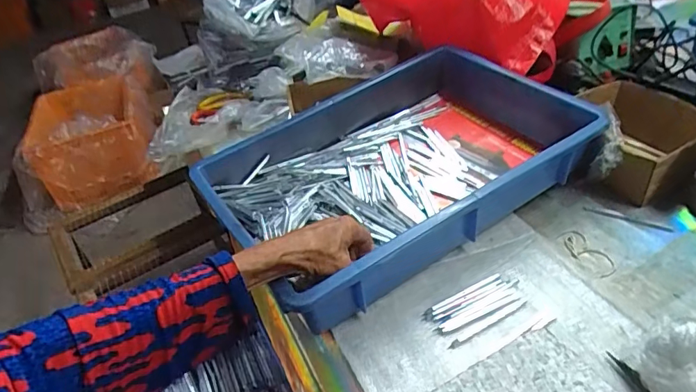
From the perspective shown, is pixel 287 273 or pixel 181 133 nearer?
pixel 287 273

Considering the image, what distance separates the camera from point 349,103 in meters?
0.681

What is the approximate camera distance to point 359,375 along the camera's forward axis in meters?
0.434

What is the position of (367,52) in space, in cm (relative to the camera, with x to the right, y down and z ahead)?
(3.1, -23.0, 76.5)

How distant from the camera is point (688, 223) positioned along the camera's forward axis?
54.2 centimetres

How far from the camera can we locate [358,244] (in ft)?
1.654

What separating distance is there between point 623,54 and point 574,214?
370mm

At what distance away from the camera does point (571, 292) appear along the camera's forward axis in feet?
1.569

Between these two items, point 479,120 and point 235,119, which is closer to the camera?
point 479,120

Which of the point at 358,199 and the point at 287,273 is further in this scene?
the point at 358,199

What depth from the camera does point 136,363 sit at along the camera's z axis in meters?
0.345

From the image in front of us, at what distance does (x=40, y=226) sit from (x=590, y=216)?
74.84 inches

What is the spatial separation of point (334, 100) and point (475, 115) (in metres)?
0.219

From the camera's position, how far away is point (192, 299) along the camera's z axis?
1.208 feet

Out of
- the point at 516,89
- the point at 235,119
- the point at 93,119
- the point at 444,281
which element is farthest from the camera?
the point at 93,119

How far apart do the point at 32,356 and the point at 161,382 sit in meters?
0.100

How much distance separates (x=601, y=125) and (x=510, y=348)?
1.069 ft

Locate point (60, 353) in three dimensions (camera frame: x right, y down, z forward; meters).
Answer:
(-0.186, 0.102, 0.309)

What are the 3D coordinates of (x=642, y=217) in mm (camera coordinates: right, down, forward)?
(342, 25, 556)

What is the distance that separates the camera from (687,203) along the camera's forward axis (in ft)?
1.860

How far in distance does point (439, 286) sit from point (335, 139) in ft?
0.960

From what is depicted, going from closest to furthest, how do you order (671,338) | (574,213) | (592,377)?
(592,377) → (671,338) → (574,213)

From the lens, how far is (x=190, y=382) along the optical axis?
28.48 inches
